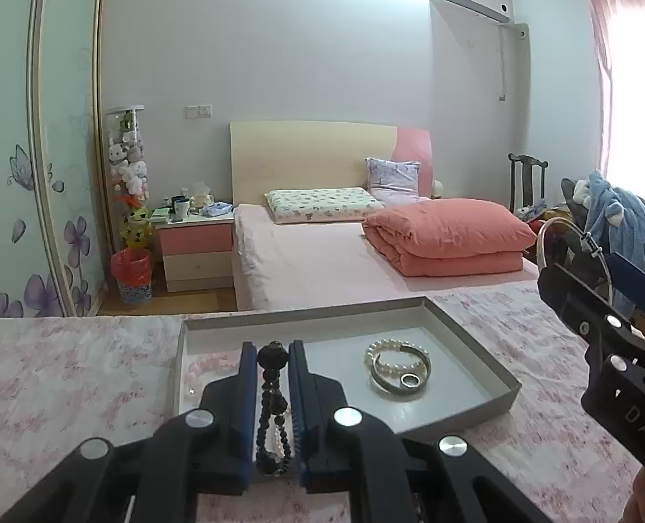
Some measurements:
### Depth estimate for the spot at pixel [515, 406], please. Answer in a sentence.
The distance between the lens and the spot at pixel [515, 406] is 12.0 in.

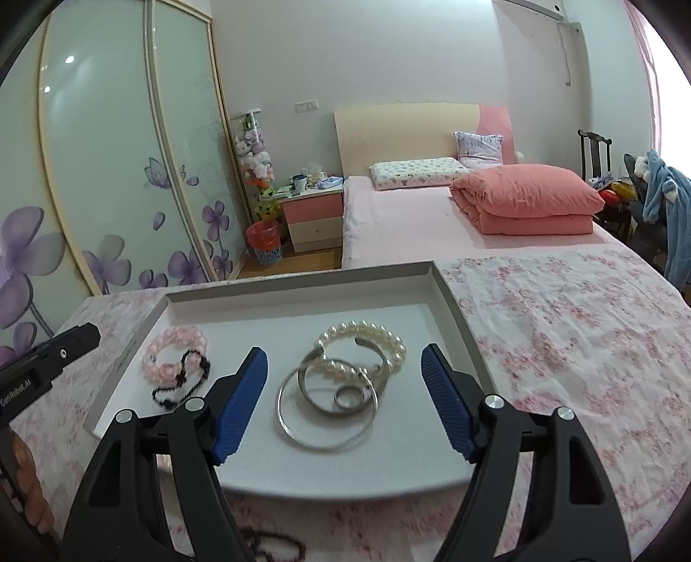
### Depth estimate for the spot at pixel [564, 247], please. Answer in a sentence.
The distance between the lens and the spot at pixel [564, 247] is 32.3 in.

